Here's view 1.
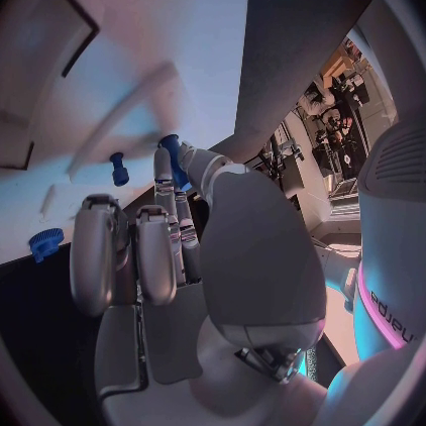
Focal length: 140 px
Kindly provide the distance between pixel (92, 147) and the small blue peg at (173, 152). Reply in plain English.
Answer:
The straight-line distance between pixel (92, 147) and the small blue peg at (173, 152) is 2.7 inches.
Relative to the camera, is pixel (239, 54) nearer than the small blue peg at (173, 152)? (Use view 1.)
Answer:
yes
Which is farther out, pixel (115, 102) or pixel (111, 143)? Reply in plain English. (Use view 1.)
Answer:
From the camera's viewpoint, the farther of pixel (115, 102) and pixel (111, 143) is pixel (111, 143).
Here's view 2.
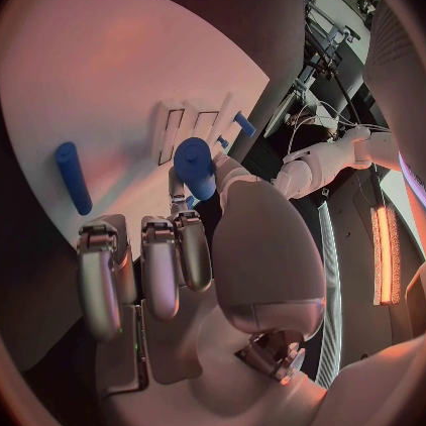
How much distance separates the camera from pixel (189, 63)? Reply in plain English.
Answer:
In camera coordinates, pixel (189, 63) has a depth of 3.3 inches.
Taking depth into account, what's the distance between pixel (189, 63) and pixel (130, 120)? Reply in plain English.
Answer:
distance from pixel (189, 63) to pixel (130, 120) is roughly 2.4 inches
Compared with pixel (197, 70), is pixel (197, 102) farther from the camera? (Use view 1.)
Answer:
yes
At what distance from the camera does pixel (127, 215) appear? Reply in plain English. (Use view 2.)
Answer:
The range from the camera to pixel (127, 215) is 6.5 inches.
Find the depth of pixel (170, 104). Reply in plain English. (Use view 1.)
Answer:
The distance from the camera to pixel (170, 104) comes out to 3.2 inches.
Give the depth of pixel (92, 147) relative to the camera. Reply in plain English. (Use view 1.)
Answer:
The distance between the lens and pixel (92, 147) is 2.7 inches.
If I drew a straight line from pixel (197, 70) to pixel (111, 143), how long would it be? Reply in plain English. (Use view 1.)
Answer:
distance from pixel (197, 70) to pixel (111, 143) is roughly 2.9 inches
